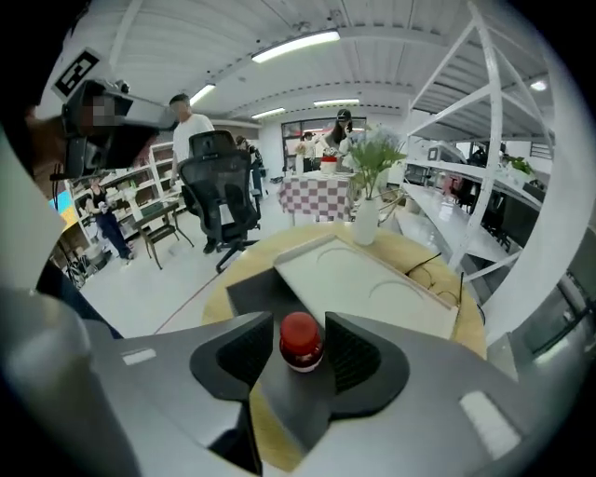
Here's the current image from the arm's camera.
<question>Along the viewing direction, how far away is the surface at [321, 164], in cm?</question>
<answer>149.0 cm.</answer>
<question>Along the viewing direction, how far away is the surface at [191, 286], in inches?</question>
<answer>46.0 in.</answer>
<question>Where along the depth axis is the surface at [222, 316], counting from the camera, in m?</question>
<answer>0.225 m.</answer>
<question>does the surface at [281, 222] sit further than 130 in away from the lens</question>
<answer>No.</answer>
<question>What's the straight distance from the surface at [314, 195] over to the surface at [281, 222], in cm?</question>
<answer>110.5 cm.</answer>
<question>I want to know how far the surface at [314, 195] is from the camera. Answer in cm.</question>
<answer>125.3 cm.</answer>
